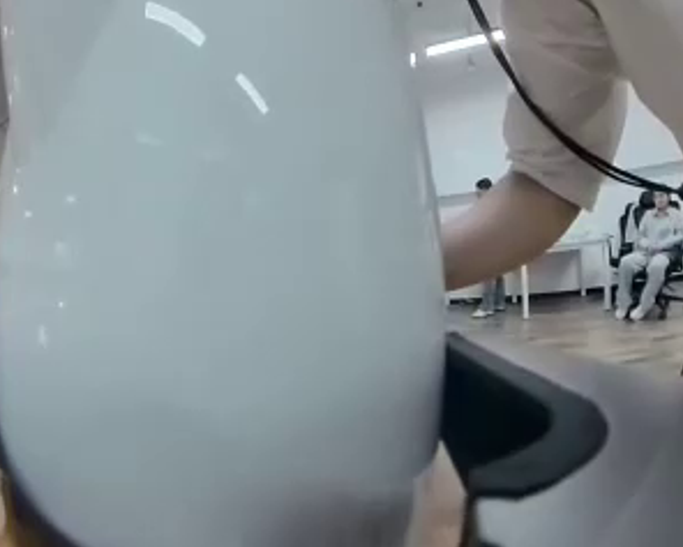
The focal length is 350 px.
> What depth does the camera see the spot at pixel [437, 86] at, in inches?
180.4 in
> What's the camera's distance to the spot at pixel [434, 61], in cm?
434.5 cm
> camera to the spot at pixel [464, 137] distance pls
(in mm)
4618 mm
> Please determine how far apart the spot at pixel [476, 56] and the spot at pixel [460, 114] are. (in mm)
790 mm
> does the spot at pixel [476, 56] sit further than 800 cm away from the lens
No
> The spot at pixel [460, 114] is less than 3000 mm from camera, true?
No
